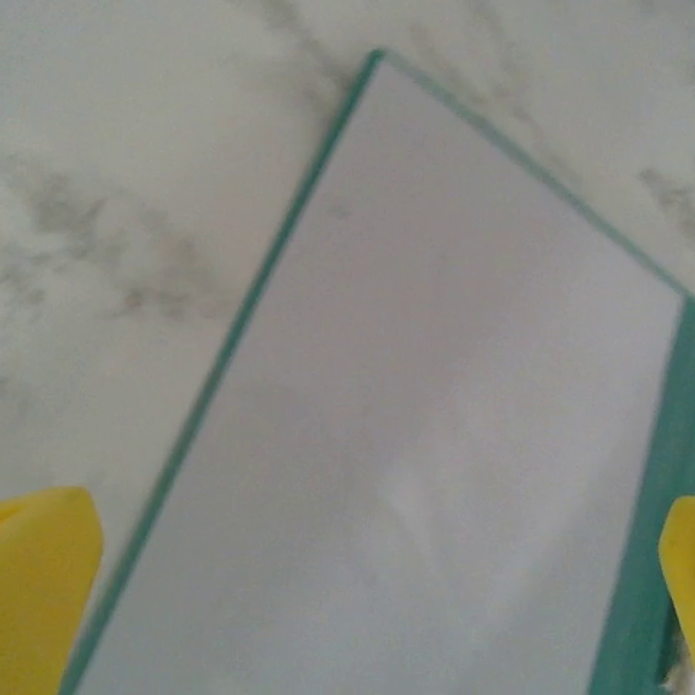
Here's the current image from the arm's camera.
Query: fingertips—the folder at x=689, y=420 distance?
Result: 27.9cm
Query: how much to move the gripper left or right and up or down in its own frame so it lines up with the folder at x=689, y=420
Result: right by 17.1cm / down by 11.8cm
